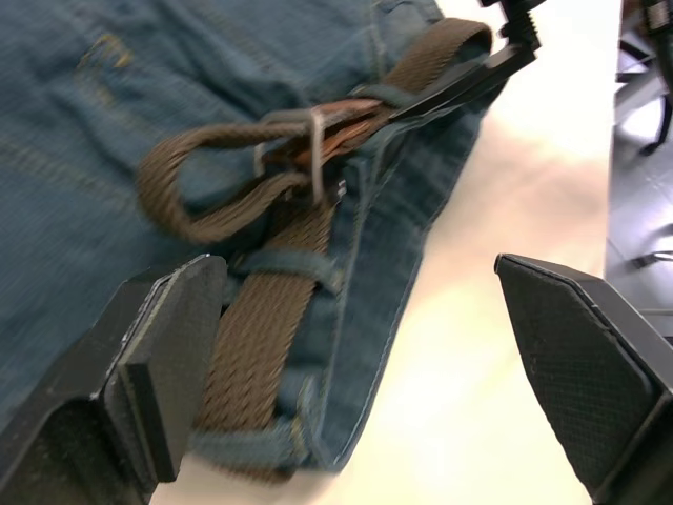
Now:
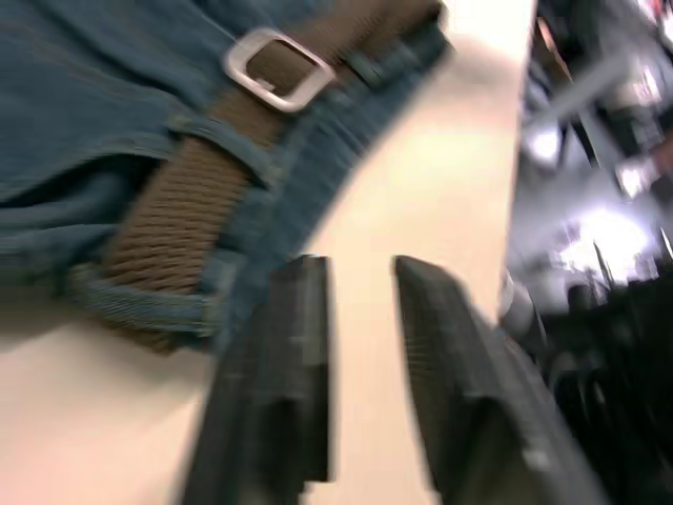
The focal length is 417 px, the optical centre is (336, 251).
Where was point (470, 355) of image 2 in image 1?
on the gripper
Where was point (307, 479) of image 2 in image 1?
on the gripper
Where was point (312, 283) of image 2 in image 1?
on the gripper
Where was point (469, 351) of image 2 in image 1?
on the gripper
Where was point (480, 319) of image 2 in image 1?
on the gripper
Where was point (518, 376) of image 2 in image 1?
on the gripper
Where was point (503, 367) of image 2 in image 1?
on the gripper
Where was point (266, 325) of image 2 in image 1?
on the gripper
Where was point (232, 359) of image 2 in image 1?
on the gripper
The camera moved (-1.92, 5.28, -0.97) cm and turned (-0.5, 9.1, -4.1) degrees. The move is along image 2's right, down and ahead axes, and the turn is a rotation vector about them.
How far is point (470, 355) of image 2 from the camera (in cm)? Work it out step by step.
In image 1: it moves with the camera, so can't triangulate
Estimated depth ≈ 6.2 cm
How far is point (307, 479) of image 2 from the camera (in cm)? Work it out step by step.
In image 1: it moves with the camera, so can't triangulate
Estimated depth ≈ 6.2 cm
